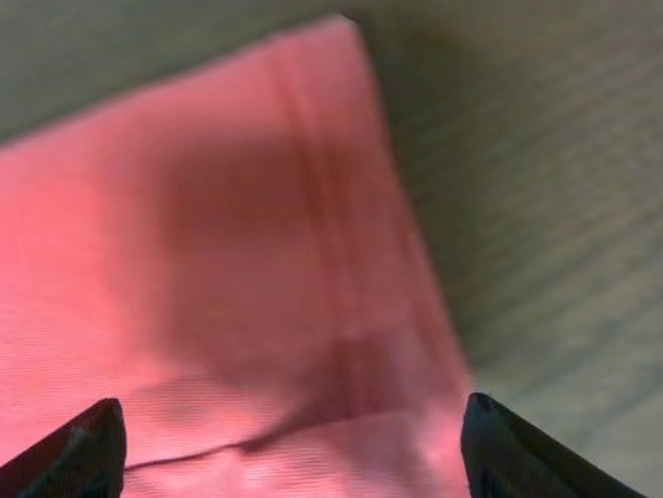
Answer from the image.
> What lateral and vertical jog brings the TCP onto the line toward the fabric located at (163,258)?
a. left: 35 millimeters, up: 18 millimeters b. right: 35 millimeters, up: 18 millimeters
a
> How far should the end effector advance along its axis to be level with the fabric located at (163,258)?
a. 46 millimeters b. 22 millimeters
a
